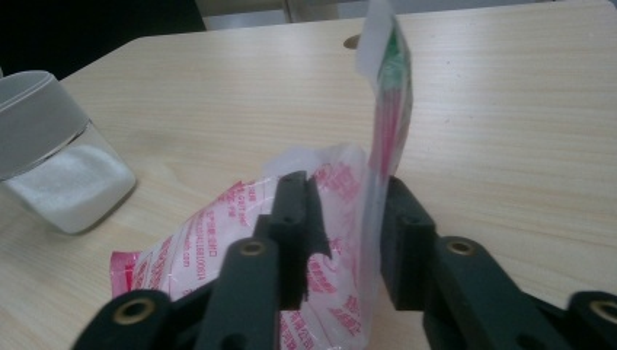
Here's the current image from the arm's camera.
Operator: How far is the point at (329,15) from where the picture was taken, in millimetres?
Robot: roughly 2153 mm
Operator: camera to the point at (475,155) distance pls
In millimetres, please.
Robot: roughly 217 mm
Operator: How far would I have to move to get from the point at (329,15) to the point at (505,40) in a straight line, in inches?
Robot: roughly 81.4 in
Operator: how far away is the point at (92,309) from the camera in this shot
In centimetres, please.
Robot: roughly 19.7 cm
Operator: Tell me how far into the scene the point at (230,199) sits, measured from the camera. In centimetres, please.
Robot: roughly 17.0 cm
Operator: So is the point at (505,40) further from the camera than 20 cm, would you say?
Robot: yes
